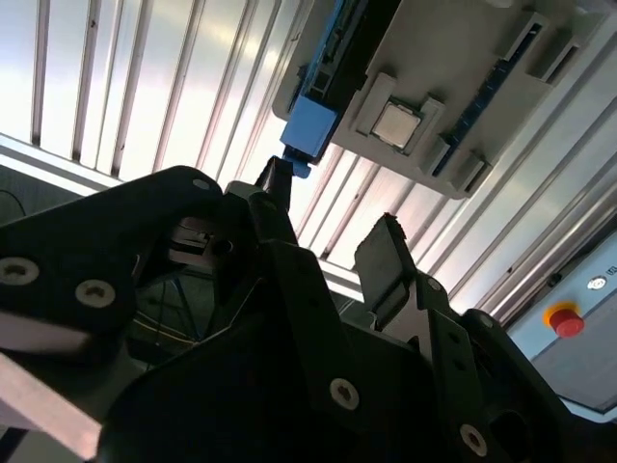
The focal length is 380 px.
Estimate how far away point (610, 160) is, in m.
0.360
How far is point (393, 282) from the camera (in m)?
0.126
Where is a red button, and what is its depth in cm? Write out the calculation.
Location: (566, 322)
Edges: (566, 310), (566, 337)
Apparent size = 337 - 310 = 27 px
Real size ≈ 2.9 cm
Distance from the camera = focal length * real size / apparent size = 380 * 2.9 / 27 = 40.8 cm
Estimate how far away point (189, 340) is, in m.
1.666
